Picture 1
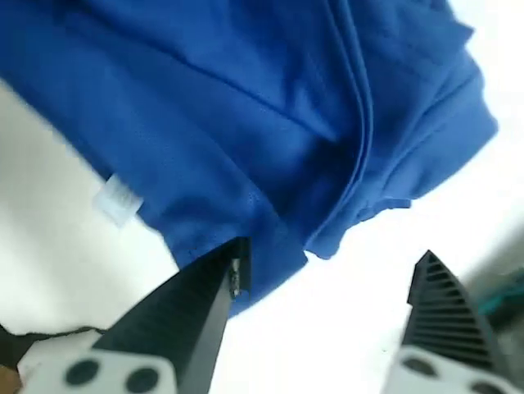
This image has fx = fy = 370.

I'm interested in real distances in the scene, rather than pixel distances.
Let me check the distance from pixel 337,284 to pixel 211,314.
4.6 in
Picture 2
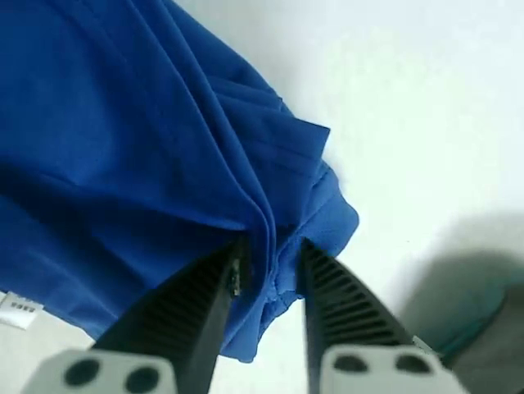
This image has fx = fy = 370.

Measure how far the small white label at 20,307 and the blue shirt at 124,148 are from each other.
3.7 in
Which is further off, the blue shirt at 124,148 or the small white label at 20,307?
The small white label
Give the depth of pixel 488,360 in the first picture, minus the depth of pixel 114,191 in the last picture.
-2.6 in
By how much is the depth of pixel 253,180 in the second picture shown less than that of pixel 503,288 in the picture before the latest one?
2.1 in
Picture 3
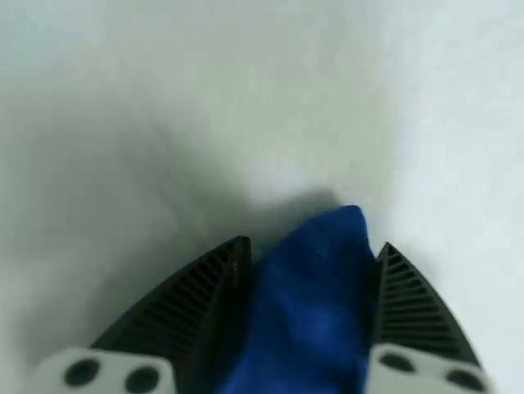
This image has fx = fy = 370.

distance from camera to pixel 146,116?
4.3 in
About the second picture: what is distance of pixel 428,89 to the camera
6.0 in
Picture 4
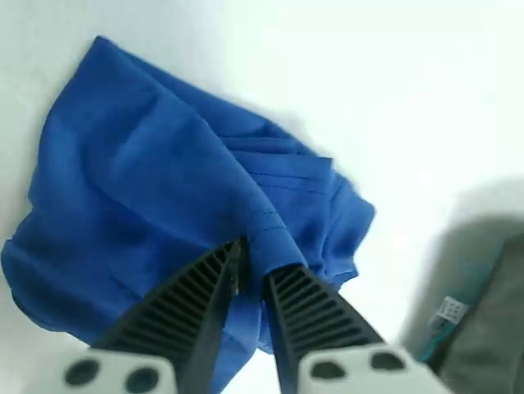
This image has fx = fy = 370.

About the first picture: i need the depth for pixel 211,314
3.8 in
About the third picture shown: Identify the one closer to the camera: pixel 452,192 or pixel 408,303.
Pixel 408,303
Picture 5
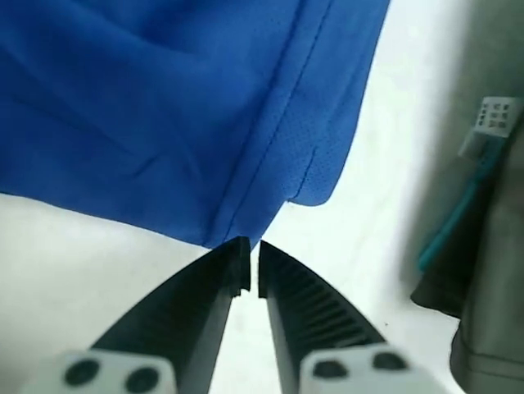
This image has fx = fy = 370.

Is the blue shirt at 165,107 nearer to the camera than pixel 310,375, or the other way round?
Pixel 310,375
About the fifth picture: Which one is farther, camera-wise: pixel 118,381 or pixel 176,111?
Pixel 176,111
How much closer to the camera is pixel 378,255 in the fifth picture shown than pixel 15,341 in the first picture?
3.2 in
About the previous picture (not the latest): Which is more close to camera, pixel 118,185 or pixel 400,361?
Pixel 400,361
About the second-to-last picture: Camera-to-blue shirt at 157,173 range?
7.2 in
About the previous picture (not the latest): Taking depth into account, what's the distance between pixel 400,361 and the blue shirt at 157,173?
5.6 in
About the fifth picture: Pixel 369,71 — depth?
5.5 in
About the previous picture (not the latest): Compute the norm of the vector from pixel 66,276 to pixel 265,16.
6.6 in
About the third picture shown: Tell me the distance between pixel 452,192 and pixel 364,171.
1.2 in
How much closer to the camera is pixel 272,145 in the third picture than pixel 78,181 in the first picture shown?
2.7 in
